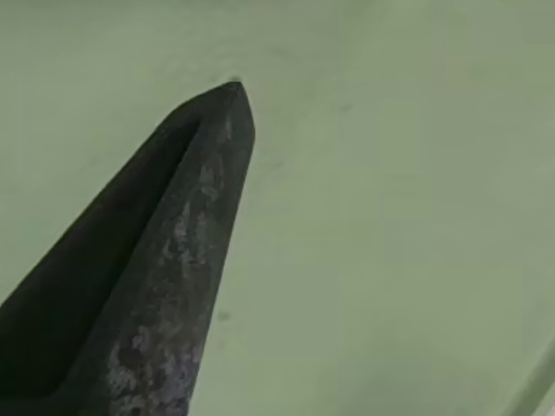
<question>Tell me whether the surface at (x=241, y=409) is closer to the camera than the surface at (x=152, y=379).</question>
<answer>No.</answer>
<question>How far is it from the surface at (x=3, y=49) over to the surface at (x=167, y=213)? (Unit: millimeters)</question>
<answer>approx 219 mm</answer>
<question>Which has more distance from the camera: the surface at (x=386, y=247) or the surface at (x=72, y=346)?</question>
<answer>It would be the surface at (x=386, y=247).</answer>
<question>how about the surface at (x=429, y=79), is it farther than 200 mm from the camera</question>
<answer>Yes.</answer>
<question>Please tell me the depth of the surface at (x=167, y=213) as seen from the camera. (Unit: millimeters)</question>
<answer>I'd say 100 mm.</answer>
<question>How far is the surface at (x=386, y=247) from the surface at (x=429, y=79)? (Unit: millimeters)</question>
<answer>approx 53 mm</answer>
